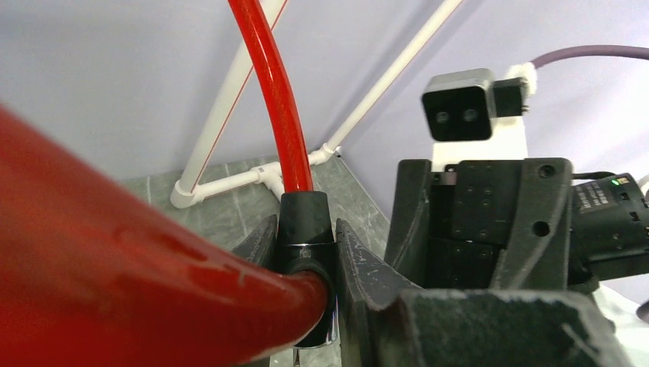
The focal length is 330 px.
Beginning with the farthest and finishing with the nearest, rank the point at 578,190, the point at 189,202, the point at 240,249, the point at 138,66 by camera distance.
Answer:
the point at 189,202, the point at 138,66, the point at 578,190, the point at 240,249

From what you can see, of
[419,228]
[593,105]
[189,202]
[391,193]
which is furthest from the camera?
[391,193]

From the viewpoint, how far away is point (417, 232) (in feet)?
0.603

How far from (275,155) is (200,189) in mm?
239

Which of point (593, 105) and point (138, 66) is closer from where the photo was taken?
point (138, 66)

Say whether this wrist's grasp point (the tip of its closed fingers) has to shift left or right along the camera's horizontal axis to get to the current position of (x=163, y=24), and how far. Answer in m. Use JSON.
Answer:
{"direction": "left", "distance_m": 0.174}

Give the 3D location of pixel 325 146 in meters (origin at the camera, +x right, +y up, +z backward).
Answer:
(0.005, 0.095, -0.803)

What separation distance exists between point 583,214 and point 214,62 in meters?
0.441

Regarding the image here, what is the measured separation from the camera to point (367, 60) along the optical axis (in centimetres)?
68.1

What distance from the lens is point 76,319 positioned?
0.106 feet

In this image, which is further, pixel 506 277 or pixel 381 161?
pixel 381 161

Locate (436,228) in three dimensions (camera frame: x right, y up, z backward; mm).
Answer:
(67, -25, -196)

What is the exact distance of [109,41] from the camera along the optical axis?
349 mm

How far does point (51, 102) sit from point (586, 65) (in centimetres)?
79.5

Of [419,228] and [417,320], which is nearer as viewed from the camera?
[417,320]

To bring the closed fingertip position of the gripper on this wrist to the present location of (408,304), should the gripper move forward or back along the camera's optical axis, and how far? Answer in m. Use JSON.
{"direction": "back", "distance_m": 0.115}

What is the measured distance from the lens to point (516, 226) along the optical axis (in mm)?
158

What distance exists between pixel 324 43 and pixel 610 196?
1.541 feet

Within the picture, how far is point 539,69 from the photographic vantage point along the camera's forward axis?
23.98 inches

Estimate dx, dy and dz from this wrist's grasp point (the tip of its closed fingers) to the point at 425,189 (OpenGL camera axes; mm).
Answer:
(67, 15, -47)

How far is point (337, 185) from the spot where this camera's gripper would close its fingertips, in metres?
0.669

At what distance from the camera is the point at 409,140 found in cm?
80.4

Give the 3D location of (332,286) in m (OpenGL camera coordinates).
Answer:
(0.003, -0.035, -0.115)

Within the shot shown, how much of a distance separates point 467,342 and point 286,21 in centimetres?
51.5

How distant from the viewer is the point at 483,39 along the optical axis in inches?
25.95

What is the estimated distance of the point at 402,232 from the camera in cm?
18.6

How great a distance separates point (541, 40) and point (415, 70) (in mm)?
249
